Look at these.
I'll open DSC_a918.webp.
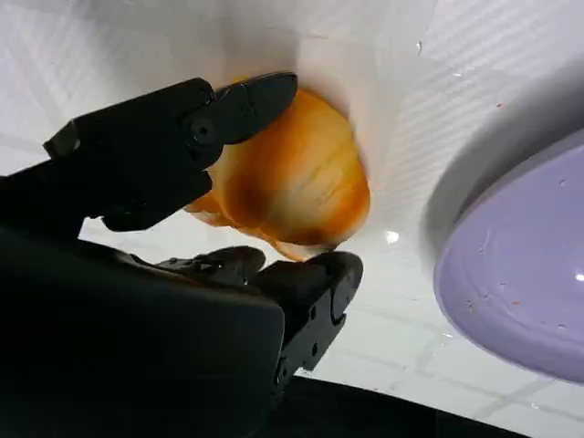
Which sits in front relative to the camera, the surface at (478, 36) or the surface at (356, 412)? The surface at (478, 36)
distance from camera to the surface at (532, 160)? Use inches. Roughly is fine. 5 in
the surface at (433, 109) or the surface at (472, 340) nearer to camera The surface at (433, 109)
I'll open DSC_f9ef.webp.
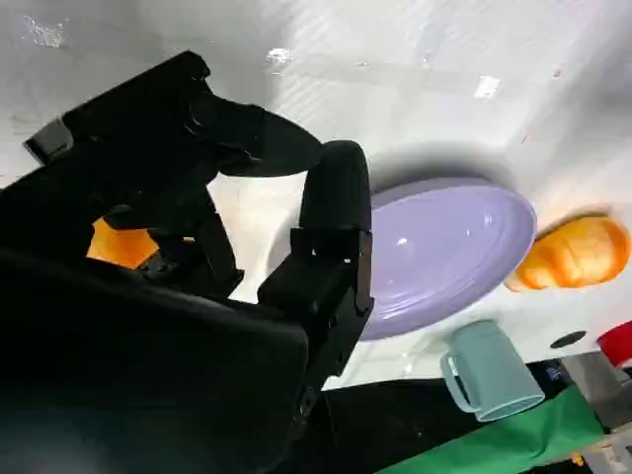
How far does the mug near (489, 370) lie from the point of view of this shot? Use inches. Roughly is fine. 16 in
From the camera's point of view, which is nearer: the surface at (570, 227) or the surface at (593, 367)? The surface at (570, 227)
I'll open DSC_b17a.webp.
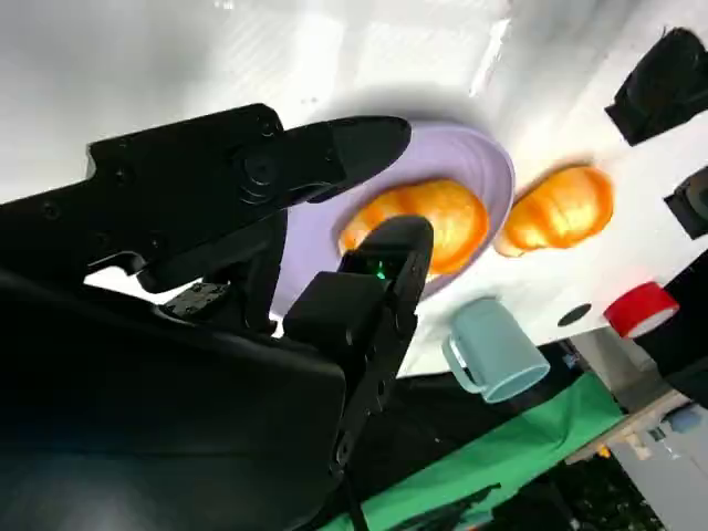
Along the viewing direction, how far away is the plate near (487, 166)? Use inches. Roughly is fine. 12 in
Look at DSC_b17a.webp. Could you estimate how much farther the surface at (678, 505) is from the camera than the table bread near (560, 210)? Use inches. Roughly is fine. 67 in
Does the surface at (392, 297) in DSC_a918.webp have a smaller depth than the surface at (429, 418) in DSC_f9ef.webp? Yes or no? Yes
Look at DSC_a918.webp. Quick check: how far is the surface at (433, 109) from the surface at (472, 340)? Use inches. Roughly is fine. 5 in
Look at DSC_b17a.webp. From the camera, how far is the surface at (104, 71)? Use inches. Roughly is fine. 7 in
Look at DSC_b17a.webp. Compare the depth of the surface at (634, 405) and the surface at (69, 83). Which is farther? The surface at (634, 405)
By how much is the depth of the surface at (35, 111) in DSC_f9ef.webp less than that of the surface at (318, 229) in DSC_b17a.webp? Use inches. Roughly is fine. 5 in
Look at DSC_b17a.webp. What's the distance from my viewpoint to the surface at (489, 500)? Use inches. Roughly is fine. 49 in
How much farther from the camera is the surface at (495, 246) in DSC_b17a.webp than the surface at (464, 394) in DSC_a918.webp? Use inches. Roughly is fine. 2 in
